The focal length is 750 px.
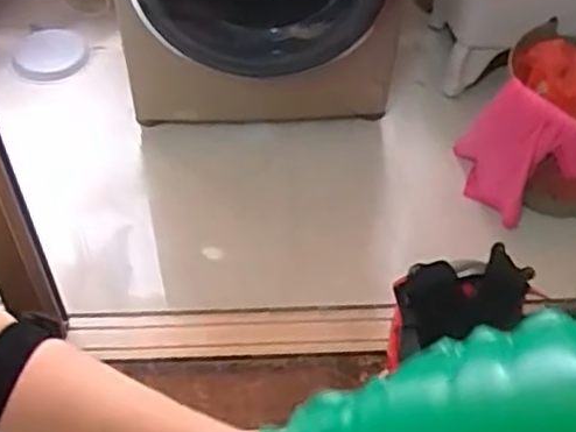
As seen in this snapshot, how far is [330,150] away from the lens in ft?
6.445

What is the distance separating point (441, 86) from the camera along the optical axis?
6.172ft

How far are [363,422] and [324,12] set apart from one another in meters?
1.422

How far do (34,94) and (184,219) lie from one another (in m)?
0.546

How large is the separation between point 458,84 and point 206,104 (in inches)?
24.92

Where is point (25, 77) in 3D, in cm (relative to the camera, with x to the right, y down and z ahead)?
(-74.1, -39.2, 211.6)

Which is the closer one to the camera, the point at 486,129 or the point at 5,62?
the point at 486,129

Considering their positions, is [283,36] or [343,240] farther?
[343,240]

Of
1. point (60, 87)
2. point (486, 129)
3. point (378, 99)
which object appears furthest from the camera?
point (60, 87)

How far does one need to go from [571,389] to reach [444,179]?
1867 mm

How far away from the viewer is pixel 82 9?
2.120m

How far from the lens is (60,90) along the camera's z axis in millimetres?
2072

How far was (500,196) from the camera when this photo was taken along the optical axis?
1.673 metres

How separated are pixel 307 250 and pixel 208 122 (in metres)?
0.560

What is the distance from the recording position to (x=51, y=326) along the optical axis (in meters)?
0.401

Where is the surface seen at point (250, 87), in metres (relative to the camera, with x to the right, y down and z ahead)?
(-0.087, -0.296, 1.727)

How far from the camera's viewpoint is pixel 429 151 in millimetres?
2049

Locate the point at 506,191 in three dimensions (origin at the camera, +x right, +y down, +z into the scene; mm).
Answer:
(481, -54, 1654)

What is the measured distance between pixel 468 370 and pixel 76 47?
6.815 ft

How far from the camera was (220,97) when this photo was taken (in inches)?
70.22

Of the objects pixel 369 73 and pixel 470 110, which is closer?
pixel 369 73

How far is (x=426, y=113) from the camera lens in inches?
77.72

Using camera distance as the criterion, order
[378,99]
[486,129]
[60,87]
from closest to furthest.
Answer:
[486,129] → [378,99] → [60,87]
